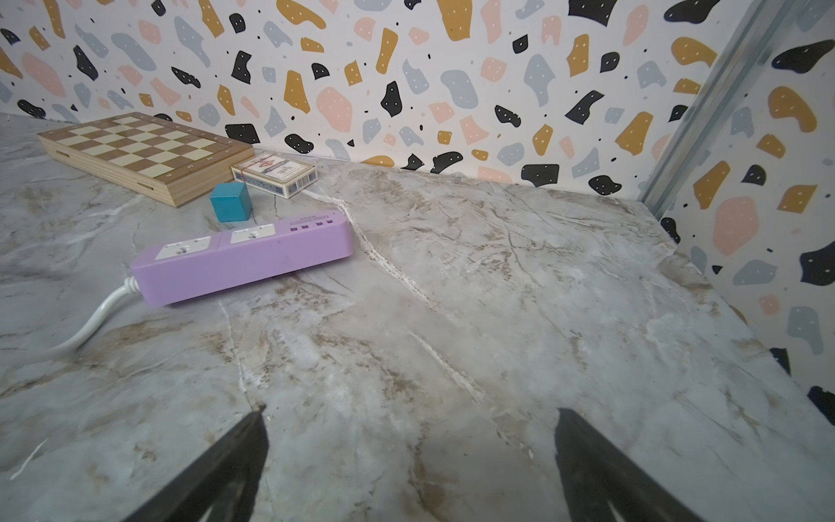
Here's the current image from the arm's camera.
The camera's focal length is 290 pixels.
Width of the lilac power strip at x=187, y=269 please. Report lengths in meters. Approx. 0.043 m
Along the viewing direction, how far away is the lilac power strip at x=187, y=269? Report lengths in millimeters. Approx. 218 mm
